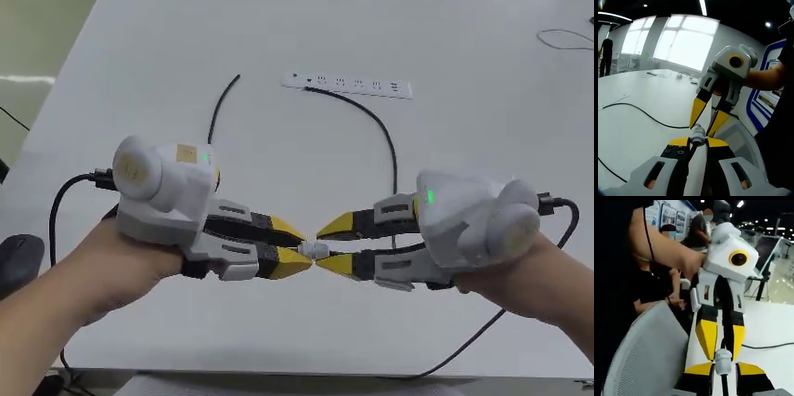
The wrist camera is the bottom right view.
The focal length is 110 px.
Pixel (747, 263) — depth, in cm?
14.6 centimetres
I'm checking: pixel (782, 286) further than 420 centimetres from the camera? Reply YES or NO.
NO
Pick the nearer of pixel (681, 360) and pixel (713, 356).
pixel (713, 356)
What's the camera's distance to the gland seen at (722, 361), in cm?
11.0 centimetres
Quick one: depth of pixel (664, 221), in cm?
206.0 centimetres
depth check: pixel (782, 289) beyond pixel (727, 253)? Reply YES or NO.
YES
